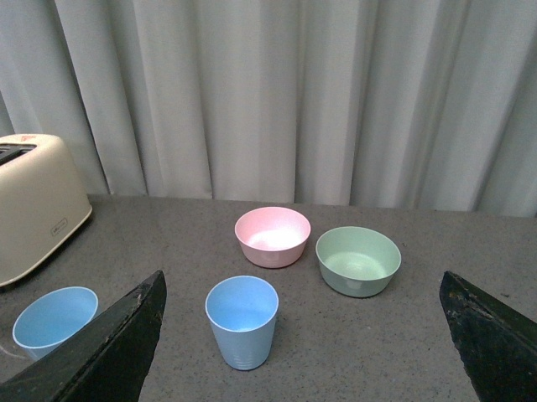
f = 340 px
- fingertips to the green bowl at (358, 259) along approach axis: 337 mm.
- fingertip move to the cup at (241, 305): 42 mm to the left, then 234 mm down, then 209 mm forward.
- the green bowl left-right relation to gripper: Right.
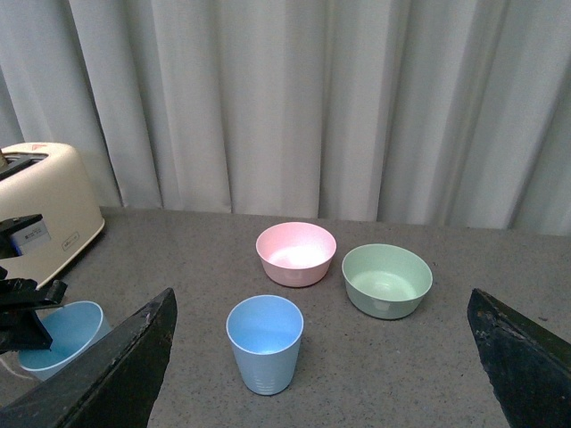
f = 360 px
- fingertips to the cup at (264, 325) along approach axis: 211 mm.
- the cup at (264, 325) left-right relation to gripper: Left.
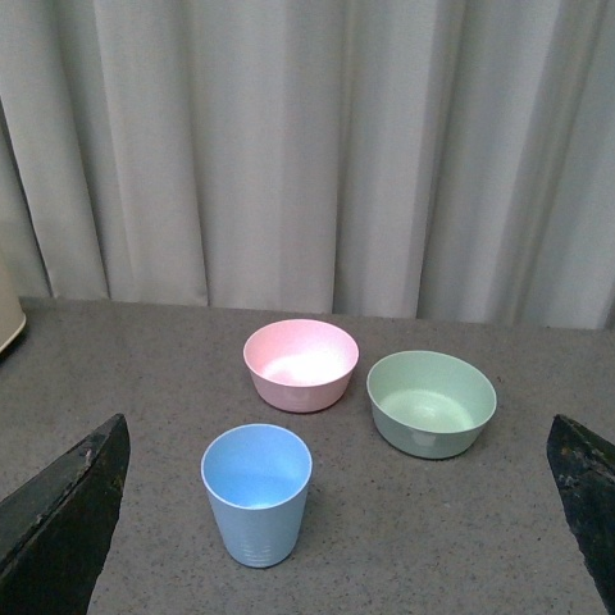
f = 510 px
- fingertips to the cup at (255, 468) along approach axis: 211 mm.
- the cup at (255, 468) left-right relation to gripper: Left.
